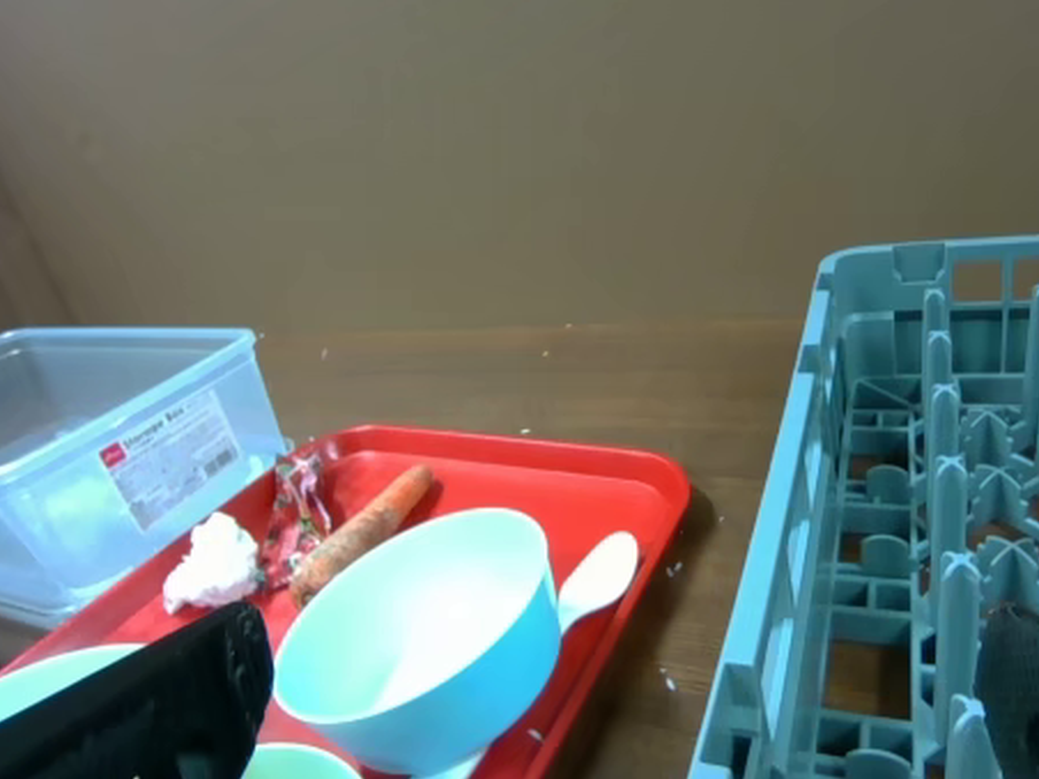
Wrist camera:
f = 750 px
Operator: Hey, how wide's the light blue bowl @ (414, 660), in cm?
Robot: 10.7 cm
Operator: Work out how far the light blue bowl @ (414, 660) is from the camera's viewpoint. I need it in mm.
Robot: 341 mm
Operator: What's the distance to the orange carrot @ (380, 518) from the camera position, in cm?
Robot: 41.6 cm
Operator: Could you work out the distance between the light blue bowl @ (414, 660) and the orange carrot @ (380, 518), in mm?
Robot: 99 mm
